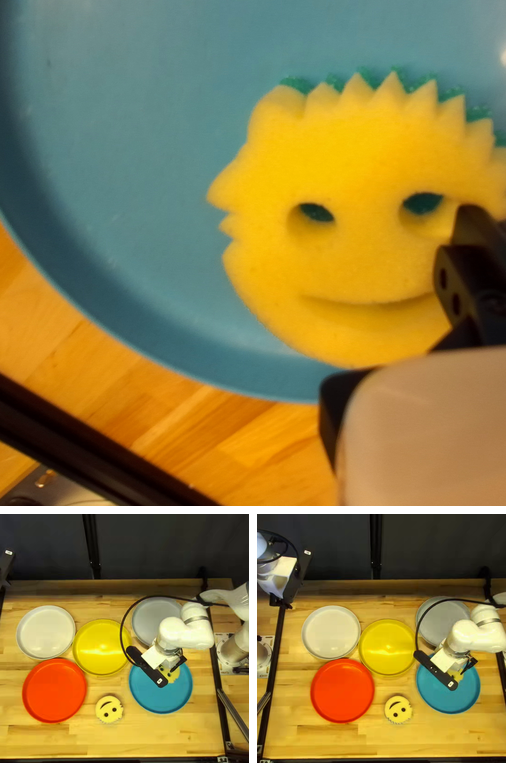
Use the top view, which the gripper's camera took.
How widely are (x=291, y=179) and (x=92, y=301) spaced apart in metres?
0.113

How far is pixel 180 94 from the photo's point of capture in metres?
0.186

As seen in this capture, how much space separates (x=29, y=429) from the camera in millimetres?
273

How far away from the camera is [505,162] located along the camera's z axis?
139 millimetres

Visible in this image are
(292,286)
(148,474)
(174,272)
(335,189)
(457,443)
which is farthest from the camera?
(148,474)

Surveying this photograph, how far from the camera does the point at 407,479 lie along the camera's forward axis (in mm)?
62

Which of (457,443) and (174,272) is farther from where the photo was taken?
(174,272)

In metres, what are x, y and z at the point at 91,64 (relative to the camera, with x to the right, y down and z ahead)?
(-0.058, -0.068, 0.184)

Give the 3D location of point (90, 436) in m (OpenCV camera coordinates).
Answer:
(-0.093, 0.105, 0.292)

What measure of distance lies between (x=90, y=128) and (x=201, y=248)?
6.5 cm

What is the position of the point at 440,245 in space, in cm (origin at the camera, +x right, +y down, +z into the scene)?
(5.9, -0.2, 15.2)

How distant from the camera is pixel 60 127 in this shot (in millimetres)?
197

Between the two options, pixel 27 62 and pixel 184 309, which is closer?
pixel 27 62

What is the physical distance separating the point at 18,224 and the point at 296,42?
0.125 meters

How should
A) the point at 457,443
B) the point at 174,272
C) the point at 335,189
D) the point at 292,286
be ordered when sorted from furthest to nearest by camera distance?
the point at 174,272
the point at 292,286
the point at 335,189
the point at 457,443

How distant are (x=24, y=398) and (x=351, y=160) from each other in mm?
230

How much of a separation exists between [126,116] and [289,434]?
0.190 meters

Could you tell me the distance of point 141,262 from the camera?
227 mm

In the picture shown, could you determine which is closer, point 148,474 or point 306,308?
point 306,308

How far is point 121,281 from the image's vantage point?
229mm

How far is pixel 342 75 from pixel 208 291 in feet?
0.365

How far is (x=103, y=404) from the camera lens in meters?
0.284

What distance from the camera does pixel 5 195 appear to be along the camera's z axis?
195 mm
